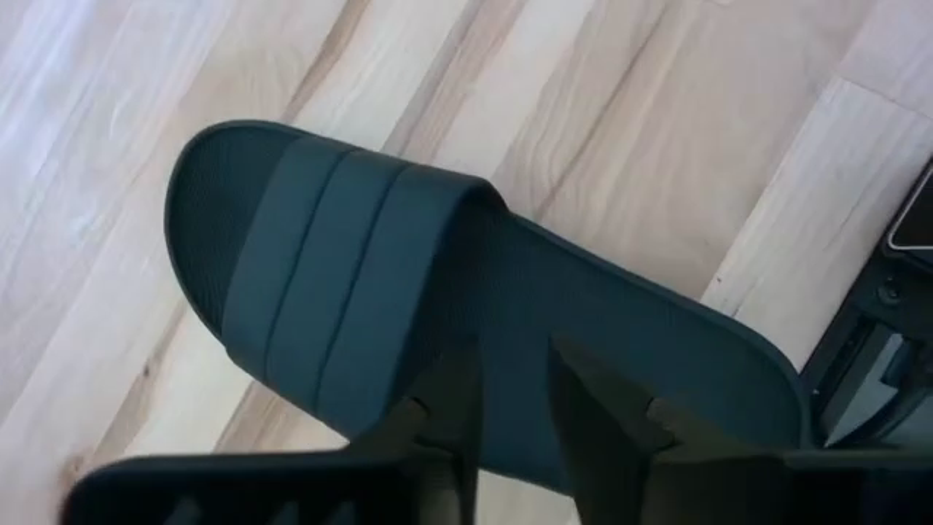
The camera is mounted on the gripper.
Is the target, the matte black slide sandal at (438, 336), left or right of where the fingers are?

Left.

Along the approach axis only, how far from the fingertips to the matte black slide sandal at (438, 336), in metres?

0.031 meters.

